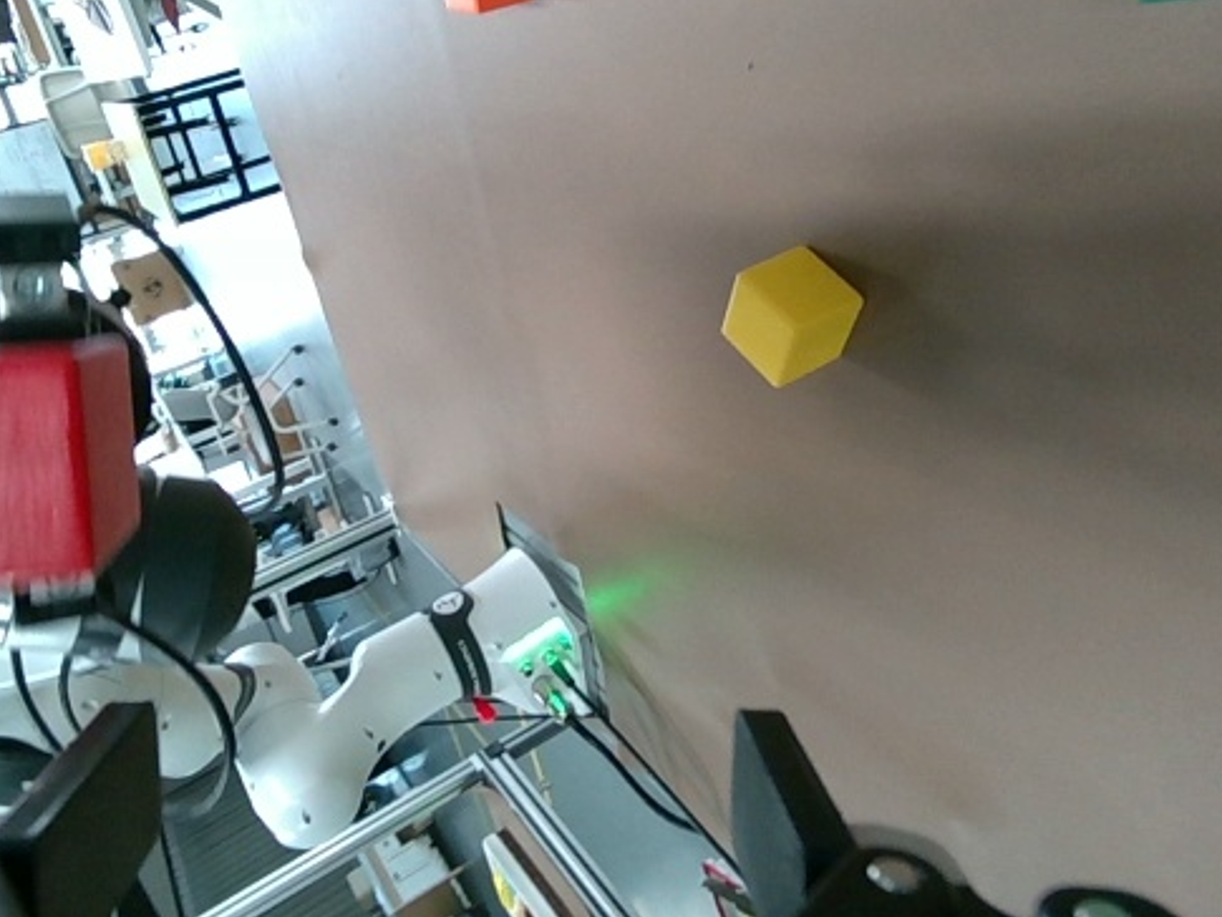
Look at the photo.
What is the distance between the camera and the yellow block in mm? Roughly is fine. Just the number.
514
Quick check: width of the yellow block in mm? Roughly is fine. Just the number.
72
